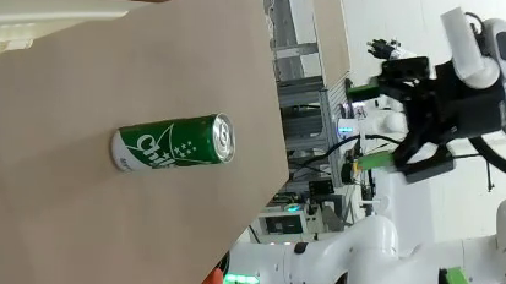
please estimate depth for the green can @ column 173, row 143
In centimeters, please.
44 centimeters.
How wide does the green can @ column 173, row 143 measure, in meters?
0.05 meters.
